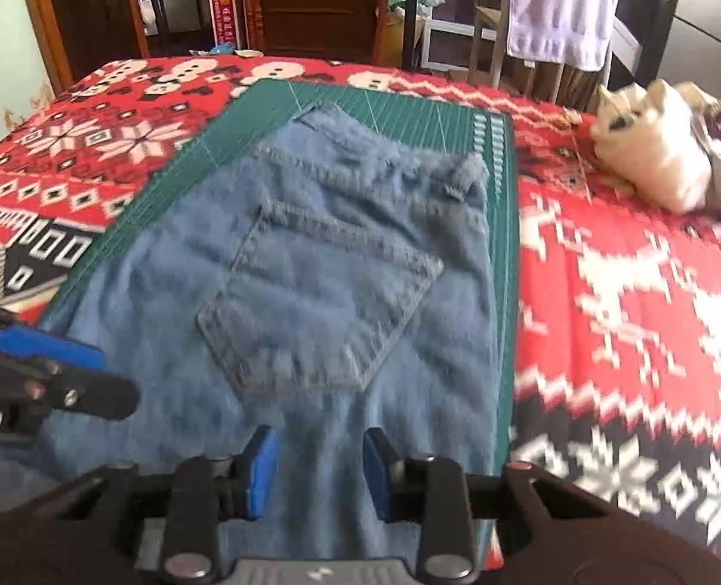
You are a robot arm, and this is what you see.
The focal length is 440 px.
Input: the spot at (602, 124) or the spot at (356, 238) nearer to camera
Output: spot at (356, 238)
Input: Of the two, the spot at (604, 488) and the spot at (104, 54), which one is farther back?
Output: spot at (104, 54)
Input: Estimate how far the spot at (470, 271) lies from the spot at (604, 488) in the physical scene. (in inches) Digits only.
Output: 5.8
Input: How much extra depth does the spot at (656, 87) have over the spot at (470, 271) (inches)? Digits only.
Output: 3.6
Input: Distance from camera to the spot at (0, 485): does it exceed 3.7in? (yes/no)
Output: yes
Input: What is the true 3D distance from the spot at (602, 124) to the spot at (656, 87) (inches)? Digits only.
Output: 3.2
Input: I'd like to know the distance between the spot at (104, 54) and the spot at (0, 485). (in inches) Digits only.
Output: 94.7
